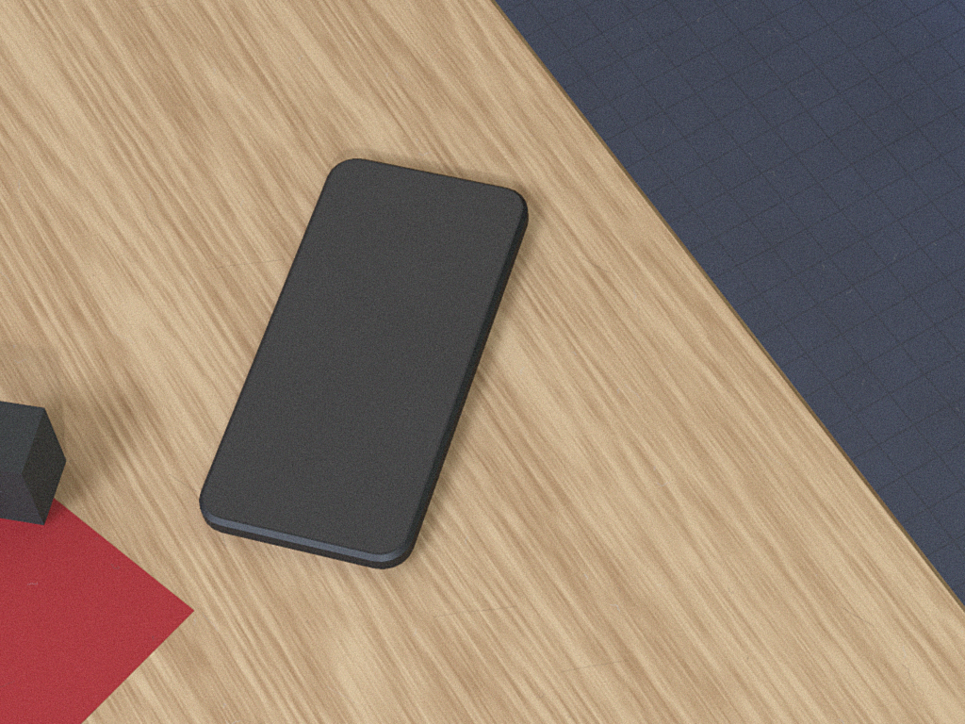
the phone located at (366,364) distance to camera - 0.873 m
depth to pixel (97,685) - 0.829 m
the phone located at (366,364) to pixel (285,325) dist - 0.031 m
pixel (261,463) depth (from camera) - 0.857 m
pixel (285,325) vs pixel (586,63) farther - pixel (586,63)
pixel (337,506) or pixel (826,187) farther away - pixel (826,187)
